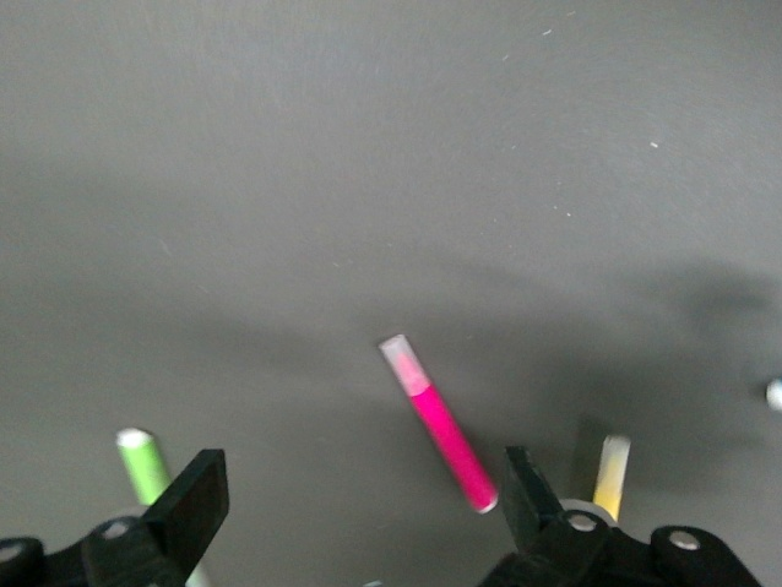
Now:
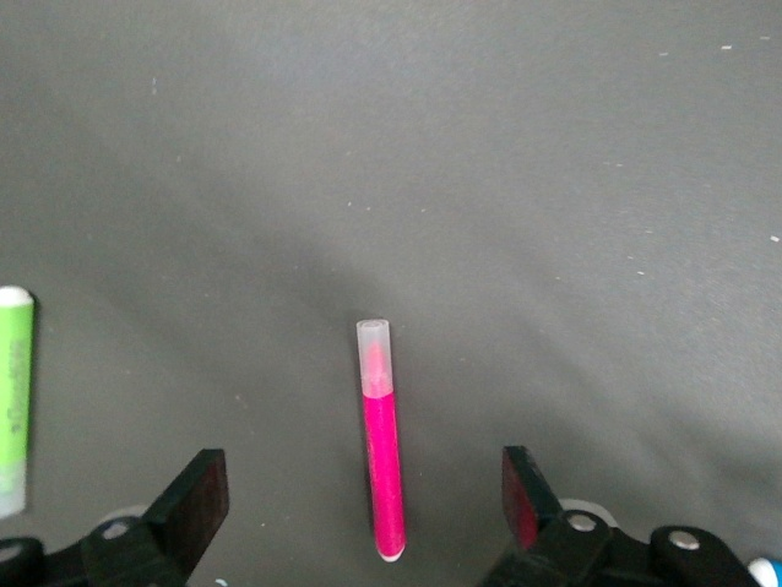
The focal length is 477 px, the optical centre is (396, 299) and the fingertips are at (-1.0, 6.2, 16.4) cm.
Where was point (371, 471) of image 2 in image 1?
[439, 448]
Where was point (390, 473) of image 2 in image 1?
[457, 445]
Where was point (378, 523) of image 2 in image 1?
[462, 485]
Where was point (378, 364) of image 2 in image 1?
[409, 369]
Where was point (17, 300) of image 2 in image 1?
[141, 439]
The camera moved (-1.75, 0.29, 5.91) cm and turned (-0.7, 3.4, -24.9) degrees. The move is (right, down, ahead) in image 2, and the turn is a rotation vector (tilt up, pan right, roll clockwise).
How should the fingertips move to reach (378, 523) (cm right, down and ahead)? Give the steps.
Same point in image 1: (462, 485)
Lens distortion: small
Corrected for the turn = (462, 485) rotated by (0.7, -3.4, 24.9) degrees = (352, 483)
Parallax in y = 483 - 523 = -40 px
Pixels from centre = 483 - 299 = 184 px
Depth = (focal length × move down - pixels from centre × move ahead) / parallax = (477 × 0.29 - 184 × 5.91) / (-40) = (138.33 - 1087.44) / (-40) = -949.11 / (-40) = 23.7 cm
Right of the camera = (x - centre x) × depth / focal length = (378 - 396) × 23.7 / 477 = -0.9 cm
Down from the camera = (y - centre y) × depth / focal length = (523 - 299) × 23.7 / 477 = 11.1 cm
Offset = (right, down, depth) - fingertips = (-0.9, 11.1, 23.7) - (-1.0, 6.2, 16.4) = (0.1, 4.9, 7.3) cm
Between the fingers? no
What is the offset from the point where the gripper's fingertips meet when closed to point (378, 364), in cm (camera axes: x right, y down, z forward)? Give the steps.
Same point in image 1: (409, 369)
Lens distortion: small
Corrected for the turn = (409, 369) rotated by (0.7, -3.4, 24.9) degrees = (352, 356)
Parallax in x = 352 - 378 = -26 px
Pixels from centre = 352 - 396 = -44 px
Depth = (focal length × move right - pixels from centre × move ahead) / parallax = (477 × (-1.75) - (-44) × 5.91) / (-26) = (-834.75 - (-260.04)) / (-26) = -574.71 / (-26) = 22.1 cm
Right of the camera = (x - centre x) × depth / focal length = (378 - 396) × 22.1 / 477 = -0.8 cm
Down from the camera = (y - centre y) × depth / focal length = (364 - 299) × 22.1 / 477 = 3.0 cm
Offset = (right, down, depth) - fingertips = (-0.8, 3.0, 22.1) - (-1.0, 6.2, 16.4) = (0.2, -3.2, 5.7) cm
Between the fingers? no
